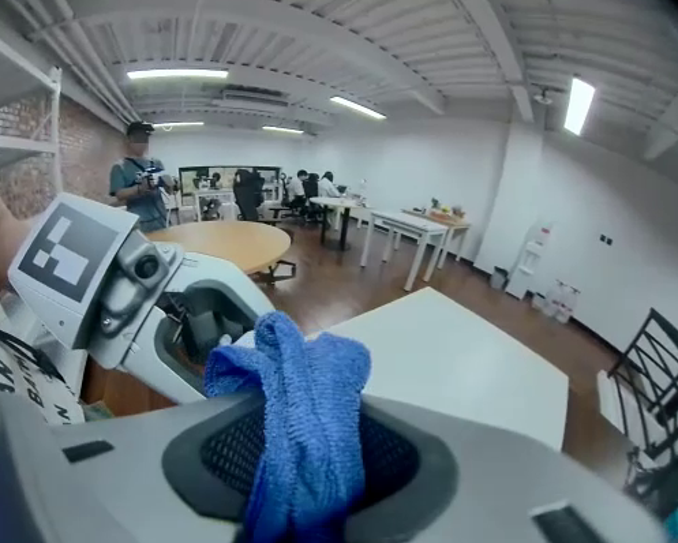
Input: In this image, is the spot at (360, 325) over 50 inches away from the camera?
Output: No.
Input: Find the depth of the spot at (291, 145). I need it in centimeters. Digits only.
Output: 549.6
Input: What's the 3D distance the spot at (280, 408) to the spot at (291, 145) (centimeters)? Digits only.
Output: 676.5
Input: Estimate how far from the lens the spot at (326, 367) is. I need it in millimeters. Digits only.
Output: 77
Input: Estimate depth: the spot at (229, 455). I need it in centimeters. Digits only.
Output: 5.1
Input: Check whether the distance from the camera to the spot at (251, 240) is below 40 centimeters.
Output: No.
